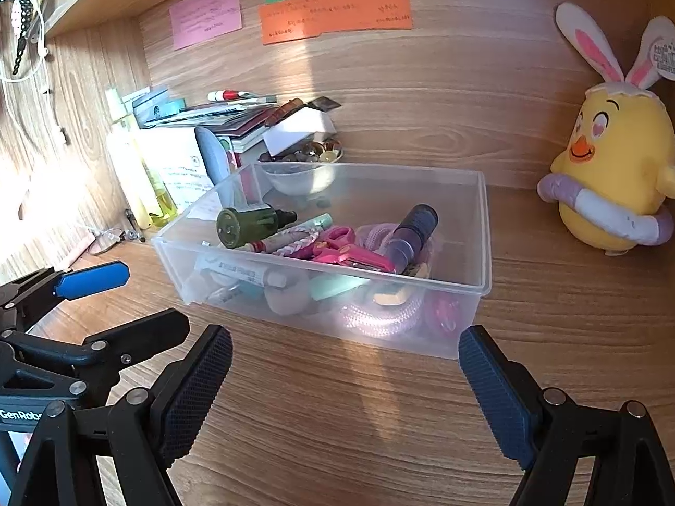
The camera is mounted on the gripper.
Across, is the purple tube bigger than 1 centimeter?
yes
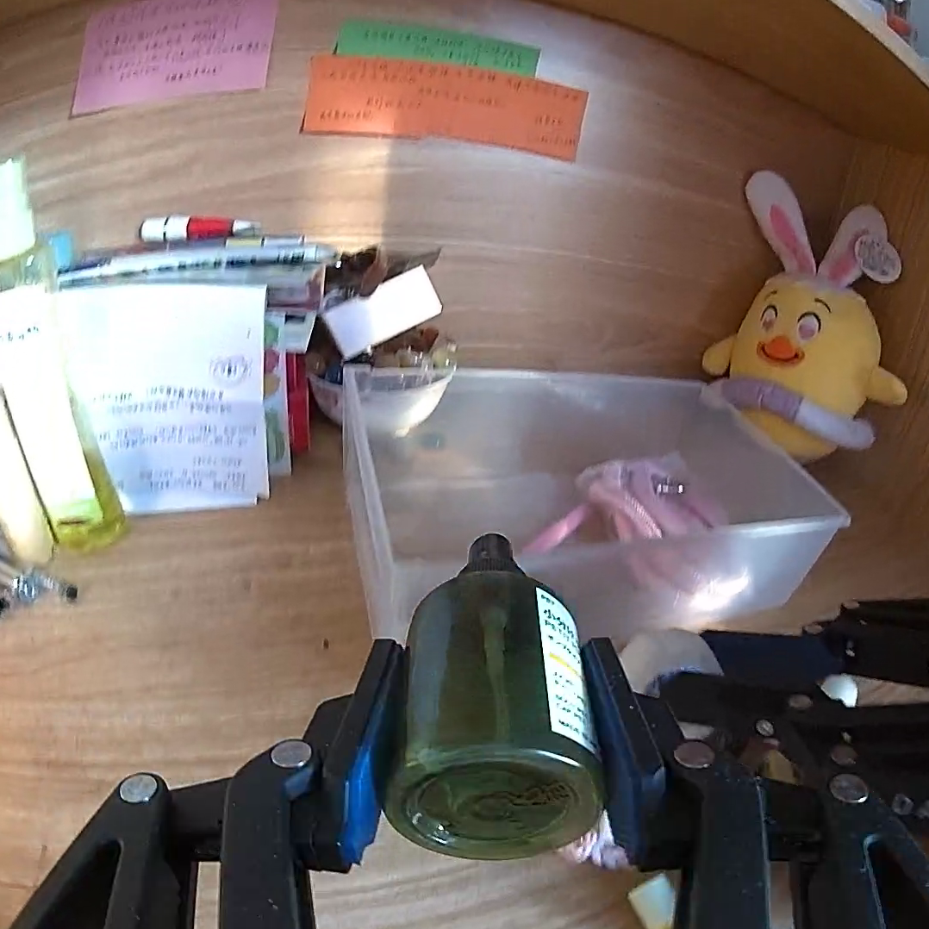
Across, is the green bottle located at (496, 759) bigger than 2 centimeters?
yes
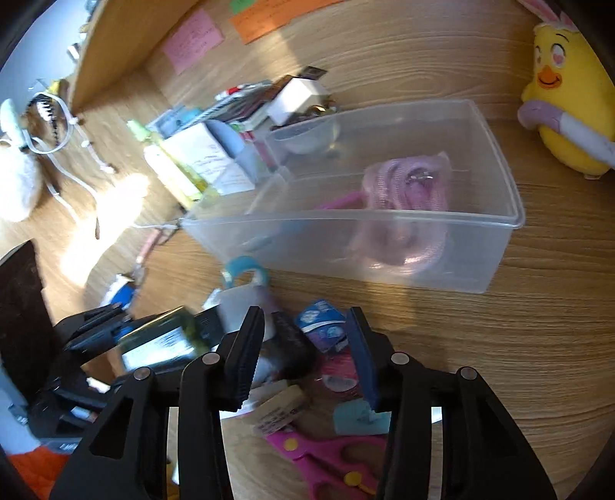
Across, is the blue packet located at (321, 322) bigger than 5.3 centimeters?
no
